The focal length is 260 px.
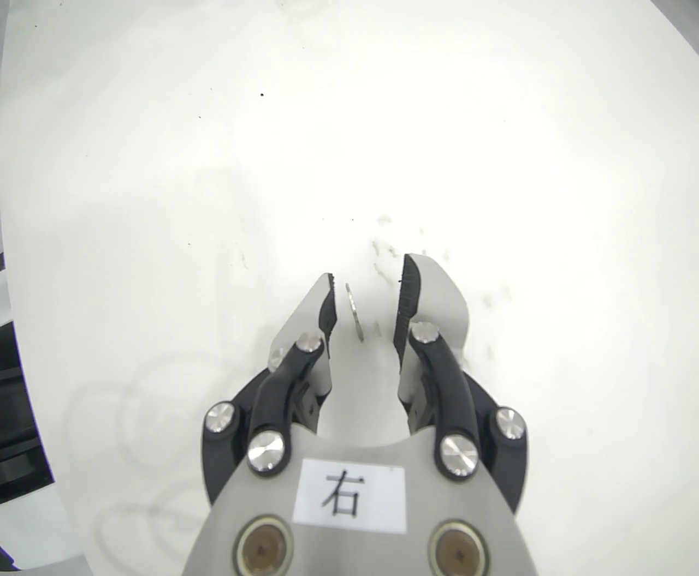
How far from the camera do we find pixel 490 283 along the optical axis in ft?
0.473

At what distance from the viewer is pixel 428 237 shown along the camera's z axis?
5.91 inches

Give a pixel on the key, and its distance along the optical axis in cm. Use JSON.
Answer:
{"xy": [354, 311], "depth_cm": 14.4}

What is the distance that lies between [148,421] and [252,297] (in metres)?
0.094

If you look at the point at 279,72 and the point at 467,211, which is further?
the point at 279,72

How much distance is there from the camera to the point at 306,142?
0.165 metres

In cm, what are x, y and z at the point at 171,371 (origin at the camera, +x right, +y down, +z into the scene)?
(-10.6, 5.6, 14.3)

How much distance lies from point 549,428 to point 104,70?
0.401m

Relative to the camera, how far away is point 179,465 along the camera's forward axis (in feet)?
0.438

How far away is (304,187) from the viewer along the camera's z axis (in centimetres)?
15.9

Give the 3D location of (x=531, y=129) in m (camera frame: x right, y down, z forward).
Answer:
(0.114, -0.094, 0.162)

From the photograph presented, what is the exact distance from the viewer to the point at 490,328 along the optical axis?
140 millimetres

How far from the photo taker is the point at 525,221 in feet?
0.494

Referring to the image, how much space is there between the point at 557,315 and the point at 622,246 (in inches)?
2.46

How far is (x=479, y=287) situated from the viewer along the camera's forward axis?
0.472ft

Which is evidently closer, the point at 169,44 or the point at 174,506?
the point at 174,506

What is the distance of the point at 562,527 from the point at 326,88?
0.296 metres
